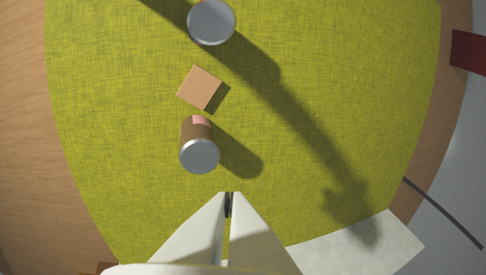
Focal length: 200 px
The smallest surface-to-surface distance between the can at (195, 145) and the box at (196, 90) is 0.014 meters.
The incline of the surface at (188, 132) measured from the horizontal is 90 degrees.
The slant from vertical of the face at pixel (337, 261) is 0 degrees.
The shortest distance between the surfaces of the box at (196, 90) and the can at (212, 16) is 0.035 meters.
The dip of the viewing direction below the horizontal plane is 61 degrees.
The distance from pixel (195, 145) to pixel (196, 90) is 0.118 meters.
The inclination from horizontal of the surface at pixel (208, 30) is 0 degrees.
